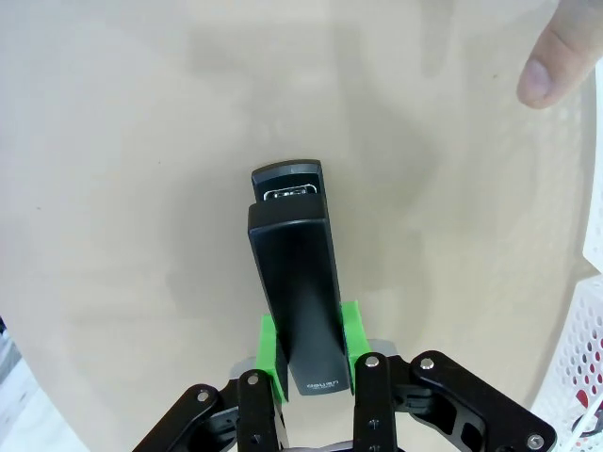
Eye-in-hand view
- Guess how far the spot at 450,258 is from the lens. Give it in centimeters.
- 18.2 centimeters.
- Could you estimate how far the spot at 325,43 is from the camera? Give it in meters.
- 0.139 meters.
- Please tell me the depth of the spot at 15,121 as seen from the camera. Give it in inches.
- 5.5 inches.
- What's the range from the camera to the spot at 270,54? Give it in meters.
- 0.140 meters.
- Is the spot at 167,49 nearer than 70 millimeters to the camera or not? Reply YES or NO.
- NO.
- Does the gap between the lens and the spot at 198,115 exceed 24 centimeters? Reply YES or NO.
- NO.
